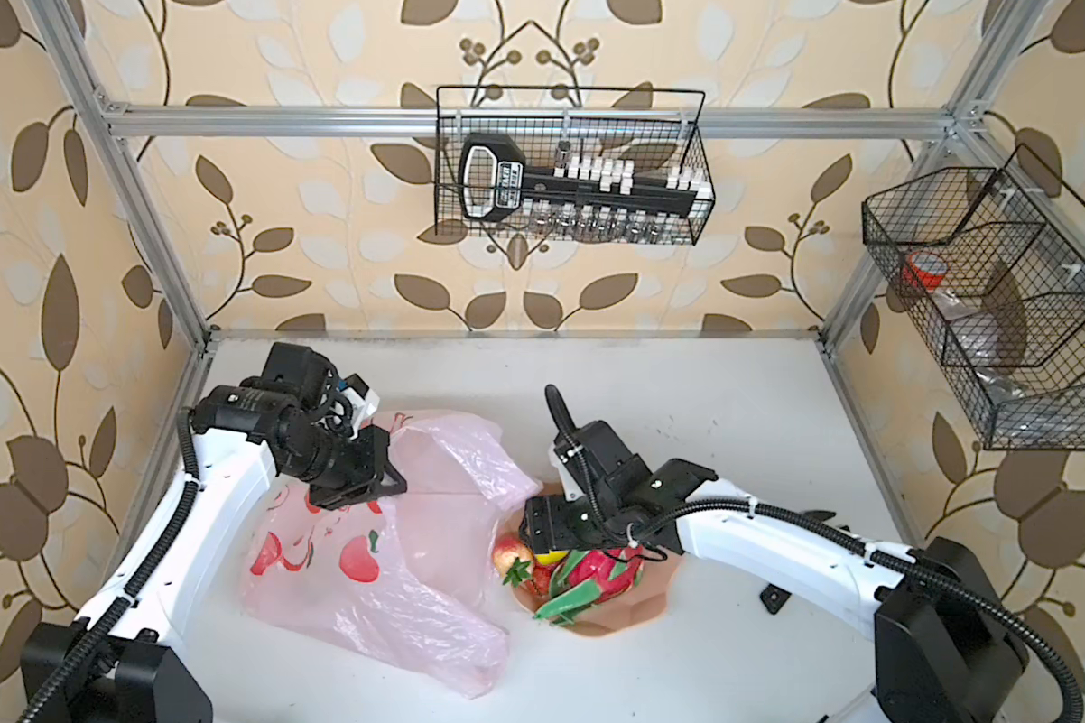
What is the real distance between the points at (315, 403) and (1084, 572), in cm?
87.5
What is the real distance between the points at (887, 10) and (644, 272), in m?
0.476
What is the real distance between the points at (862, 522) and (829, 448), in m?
0.141
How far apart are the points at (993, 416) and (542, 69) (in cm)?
66.5
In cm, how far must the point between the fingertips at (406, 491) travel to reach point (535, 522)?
15.6
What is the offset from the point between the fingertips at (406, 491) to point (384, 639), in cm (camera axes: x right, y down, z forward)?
-2.2, 16.4, -2.9
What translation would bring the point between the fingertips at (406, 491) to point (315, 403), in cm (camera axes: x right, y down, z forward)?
-8.0, -10.5, -11.7
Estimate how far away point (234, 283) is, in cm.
118.7
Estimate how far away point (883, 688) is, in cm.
47.7
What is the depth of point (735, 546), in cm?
55.9
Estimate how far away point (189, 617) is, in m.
0.463
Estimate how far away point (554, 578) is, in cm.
86.8
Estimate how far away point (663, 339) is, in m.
1.235
